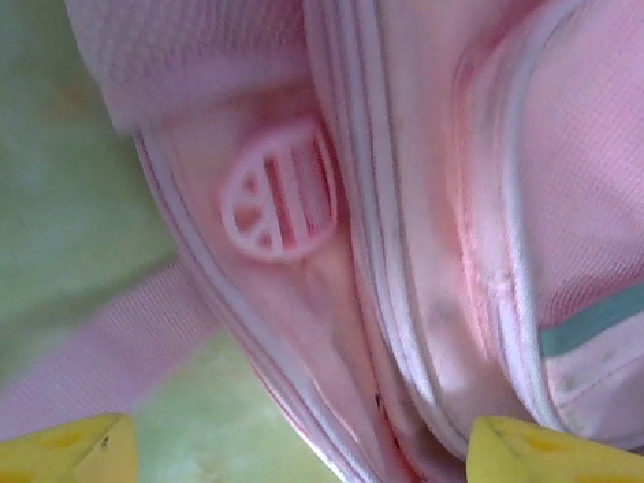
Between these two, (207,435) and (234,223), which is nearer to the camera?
(234,223)

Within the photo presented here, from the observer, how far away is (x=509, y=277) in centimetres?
13.8

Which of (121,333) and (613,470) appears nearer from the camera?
(613,470)

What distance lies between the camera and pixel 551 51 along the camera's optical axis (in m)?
0.131

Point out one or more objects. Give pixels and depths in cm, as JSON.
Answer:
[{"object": "strap", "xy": [90, 364], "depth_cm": 14.6}]

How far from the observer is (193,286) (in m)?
0.161

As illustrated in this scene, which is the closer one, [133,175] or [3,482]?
[3,482]

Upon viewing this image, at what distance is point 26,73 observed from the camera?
13.1 centimetres

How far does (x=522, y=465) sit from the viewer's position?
7.5 cm

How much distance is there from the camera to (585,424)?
6.35 inches

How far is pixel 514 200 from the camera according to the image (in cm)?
13.2

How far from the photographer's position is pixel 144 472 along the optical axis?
0.157 meters

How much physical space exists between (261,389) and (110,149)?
0.294 ft

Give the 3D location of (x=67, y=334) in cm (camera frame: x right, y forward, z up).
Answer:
(-6.9, 14.2, -2.5)

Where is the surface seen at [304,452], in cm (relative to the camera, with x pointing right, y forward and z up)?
(-0.6, 18.9, -7.4)

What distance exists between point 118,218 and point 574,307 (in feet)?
0.420

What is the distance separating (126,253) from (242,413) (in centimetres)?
6.5

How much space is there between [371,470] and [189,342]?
0.064 m
